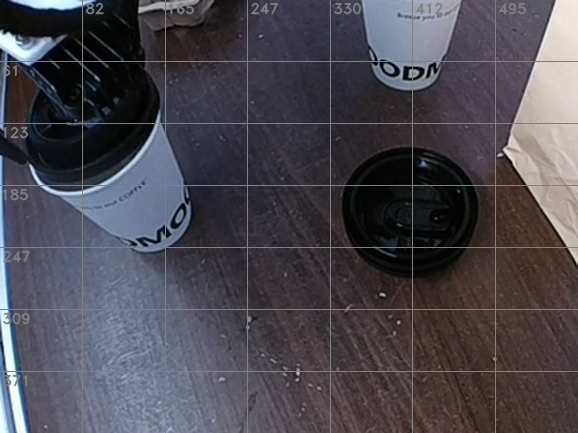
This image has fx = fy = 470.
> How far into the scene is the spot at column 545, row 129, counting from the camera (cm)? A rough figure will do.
Approximately 28 cm.
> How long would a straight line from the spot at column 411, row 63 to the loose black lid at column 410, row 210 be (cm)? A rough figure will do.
Approximately 13 cm.
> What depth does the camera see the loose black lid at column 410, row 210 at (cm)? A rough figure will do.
Approximately 31 cm.
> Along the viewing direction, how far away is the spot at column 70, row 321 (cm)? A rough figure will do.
Approximately 32 cm.
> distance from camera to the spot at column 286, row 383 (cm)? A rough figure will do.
Approximately 29 cm.
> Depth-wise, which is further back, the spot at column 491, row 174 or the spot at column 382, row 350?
The spot at column 491, row 174.
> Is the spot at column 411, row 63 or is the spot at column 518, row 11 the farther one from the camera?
The spot at column 518, row 11.
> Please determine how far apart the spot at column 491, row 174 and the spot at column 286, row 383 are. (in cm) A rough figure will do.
Approximately 22 cm.
